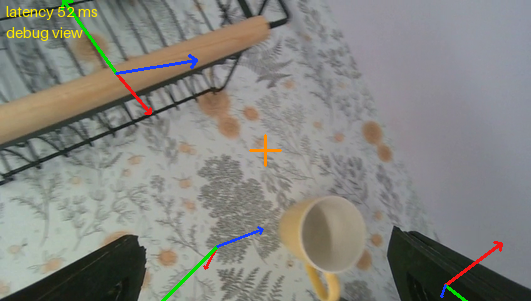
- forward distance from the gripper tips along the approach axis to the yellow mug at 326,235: 0.188 meters
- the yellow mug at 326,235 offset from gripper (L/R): right by 0.067 meters
